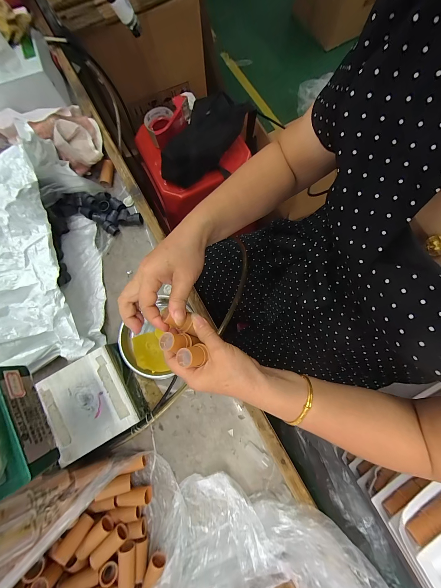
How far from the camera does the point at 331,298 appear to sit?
30.2 cm

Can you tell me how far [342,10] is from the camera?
109.4cm

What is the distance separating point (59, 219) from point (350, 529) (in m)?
0.892

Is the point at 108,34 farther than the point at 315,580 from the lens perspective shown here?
Yes

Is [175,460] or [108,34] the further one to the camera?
[108,34]

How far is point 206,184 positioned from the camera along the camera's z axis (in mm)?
655

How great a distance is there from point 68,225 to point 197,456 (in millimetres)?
458

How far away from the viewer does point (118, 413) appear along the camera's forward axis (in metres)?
0.329

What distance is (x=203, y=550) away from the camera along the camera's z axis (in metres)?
0.323

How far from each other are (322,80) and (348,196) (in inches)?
54.60

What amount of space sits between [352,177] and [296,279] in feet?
0.533

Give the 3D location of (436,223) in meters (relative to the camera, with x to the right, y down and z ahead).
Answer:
(0.178, -0.058, 0.192)

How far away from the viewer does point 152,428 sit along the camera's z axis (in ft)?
1.214

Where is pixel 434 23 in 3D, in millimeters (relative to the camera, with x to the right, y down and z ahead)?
(136, -172, 148)

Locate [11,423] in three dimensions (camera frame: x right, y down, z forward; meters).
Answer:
(-0.161, 0.100, 0.179)

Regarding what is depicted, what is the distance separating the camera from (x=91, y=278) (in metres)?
0.415

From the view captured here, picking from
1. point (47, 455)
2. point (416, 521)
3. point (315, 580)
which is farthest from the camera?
point (416, 521)

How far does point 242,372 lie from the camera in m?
0.246

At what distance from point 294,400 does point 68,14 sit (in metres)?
0.899

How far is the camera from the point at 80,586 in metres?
0.291

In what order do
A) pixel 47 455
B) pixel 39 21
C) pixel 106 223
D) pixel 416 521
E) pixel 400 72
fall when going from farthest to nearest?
pixel 39 21, pixel 106 223, pixel 416 521, pixel 47 455, pixel 400 72

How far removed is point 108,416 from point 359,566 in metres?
0.369

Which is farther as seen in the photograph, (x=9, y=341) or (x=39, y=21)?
(x=39, y=21)
